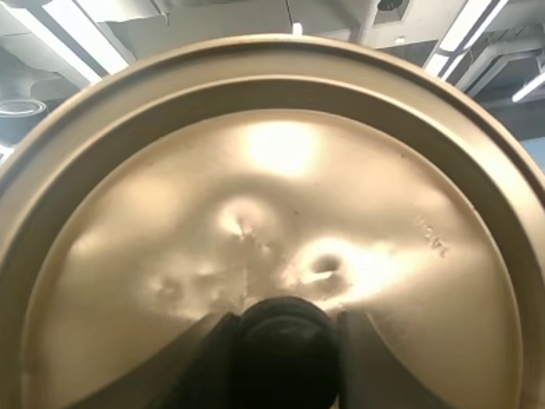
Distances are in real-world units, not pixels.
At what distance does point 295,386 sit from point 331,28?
3384mm

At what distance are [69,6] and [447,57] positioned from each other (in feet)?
6.808

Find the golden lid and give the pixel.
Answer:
(269, 260)

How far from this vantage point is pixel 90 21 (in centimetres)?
236.7

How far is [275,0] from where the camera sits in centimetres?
292.3

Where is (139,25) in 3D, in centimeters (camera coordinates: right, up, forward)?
(-71.3, 97.2, 302.4)

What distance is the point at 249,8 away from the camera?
2991 mm

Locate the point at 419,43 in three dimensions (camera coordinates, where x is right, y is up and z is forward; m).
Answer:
(1.063, 1.166, 3.775)

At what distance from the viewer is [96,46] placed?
2.539 m

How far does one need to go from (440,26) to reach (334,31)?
0.752m

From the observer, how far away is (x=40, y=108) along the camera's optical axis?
403.5cm

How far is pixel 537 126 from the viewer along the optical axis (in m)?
4.589

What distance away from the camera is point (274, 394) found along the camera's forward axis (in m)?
0.124

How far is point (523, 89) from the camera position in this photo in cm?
432.1
